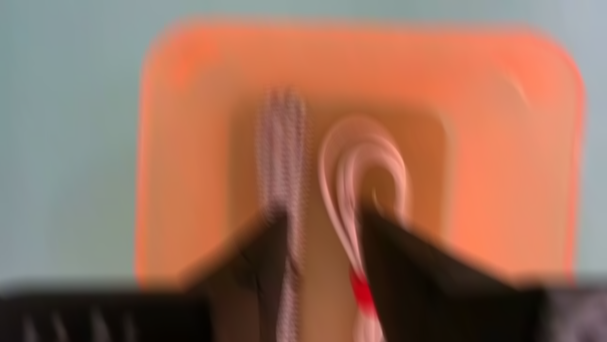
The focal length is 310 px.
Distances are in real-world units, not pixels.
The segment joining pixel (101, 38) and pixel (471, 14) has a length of 17.4 cm.
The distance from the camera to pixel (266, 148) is 14.1 cm.
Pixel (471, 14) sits 13.6 cm from the camera.
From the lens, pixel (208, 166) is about 14.7 cm away.
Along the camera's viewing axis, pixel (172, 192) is 14.8 cm out.
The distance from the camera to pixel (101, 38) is 14.7 cm.
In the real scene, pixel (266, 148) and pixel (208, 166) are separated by 3.1 cm, point to point.
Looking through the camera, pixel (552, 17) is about 13.4 cm away.
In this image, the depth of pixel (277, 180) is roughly 14.0 cm.
